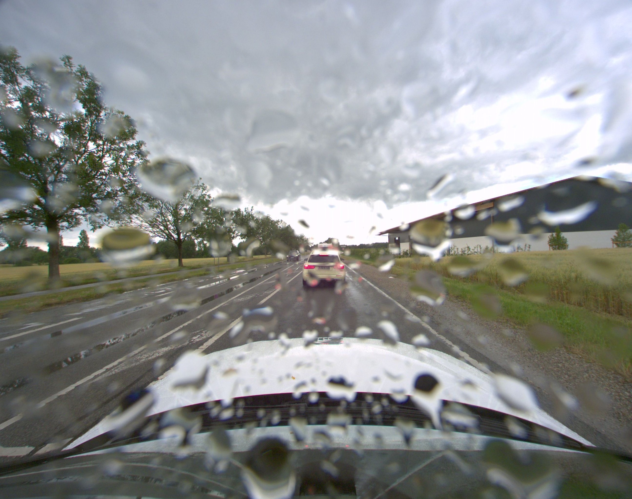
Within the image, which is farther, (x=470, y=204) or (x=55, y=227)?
(x=470, y=204)

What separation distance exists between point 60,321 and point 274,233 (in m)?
63.6

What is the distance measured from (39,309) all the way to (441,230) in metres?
54.7

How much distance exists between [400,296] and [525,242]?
36.2m

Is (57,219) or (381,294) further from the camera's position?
(57,219)

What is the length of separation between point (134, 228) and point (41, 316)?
25.0 meters

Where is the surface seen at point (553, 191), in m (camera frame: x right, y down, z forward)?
(32.39, -7.77, 32.83)

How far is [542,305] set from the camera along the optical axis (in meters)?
6.47

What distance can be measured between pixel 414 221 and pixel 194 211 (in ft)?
135

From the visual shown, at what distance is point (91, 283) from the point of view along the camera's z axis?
16.6 m

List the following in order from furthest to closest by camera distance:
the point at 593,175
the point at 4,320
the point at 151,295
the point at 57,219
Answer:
1. the point at 593,175
2. the point at 57,219
3. the point at 151,295
4. the point at 4,320

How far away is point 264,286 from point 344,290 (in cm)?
366

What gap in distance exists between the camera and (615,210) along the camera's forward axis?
107 feet

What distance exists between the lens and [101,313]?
6671mm

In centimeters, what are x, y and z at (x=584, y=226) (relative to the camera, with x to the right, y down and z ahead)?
(3652, -299, 3267)

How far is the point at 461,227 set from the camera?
41618 millimetres

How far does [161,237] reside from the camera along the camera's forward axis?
28.0m

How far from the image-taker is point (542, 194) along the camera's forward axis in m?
32.8

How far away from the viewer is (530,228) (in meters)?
32.9

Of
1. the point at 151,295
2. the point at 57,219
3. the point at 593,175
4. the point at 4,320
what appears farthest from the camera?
the point at 593,175

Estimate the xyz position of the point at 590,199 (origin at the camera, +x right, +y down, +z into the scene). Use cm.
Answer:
(3741, -657, 3273)

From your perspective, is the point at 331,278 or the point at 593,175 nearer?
the point at 331,278

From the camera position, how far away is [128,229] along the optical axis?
24420mm
